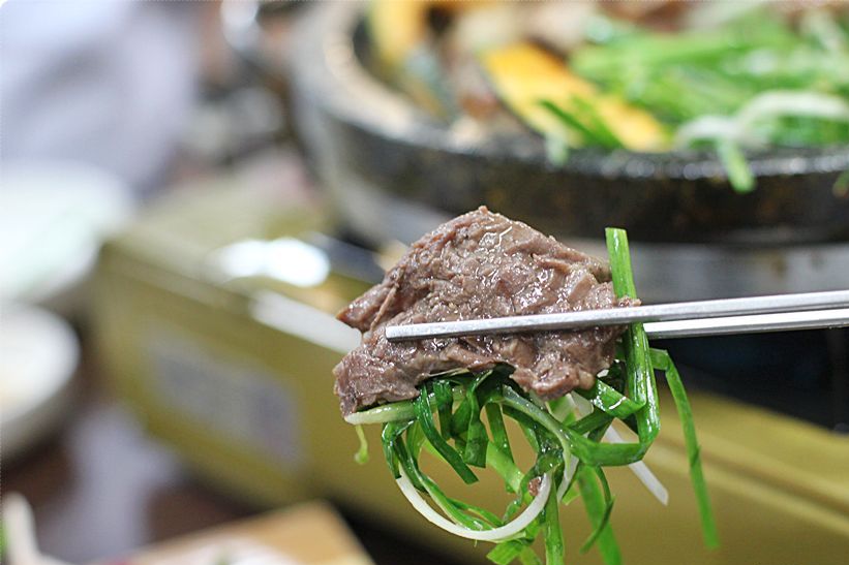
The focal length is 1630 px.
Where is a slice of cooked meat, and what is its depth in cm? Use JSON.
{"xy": [477, 291], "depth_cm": 33.9}
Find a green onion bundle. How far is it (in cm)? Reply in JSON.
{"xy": [551, 440], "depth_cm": 33.9}
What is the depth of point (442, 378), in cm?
34.0
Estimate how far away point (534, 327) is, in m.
0.33
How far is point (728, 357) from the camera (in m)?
0.47
